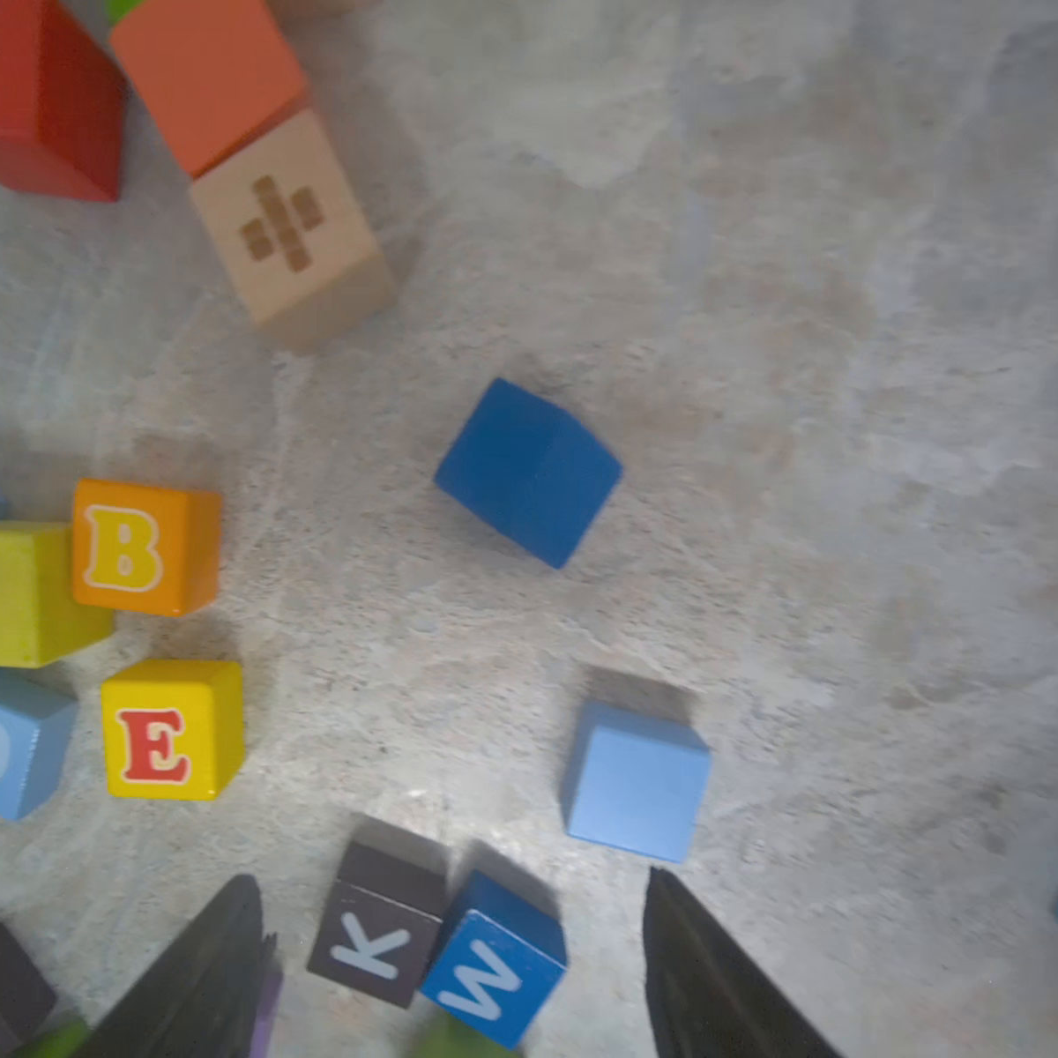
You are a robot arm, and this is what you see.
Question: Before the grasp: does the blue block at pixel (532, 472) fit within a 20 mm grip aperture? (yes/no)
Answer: No.

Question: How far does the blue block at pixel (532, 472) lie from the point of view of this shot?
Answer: 13.0 cm.

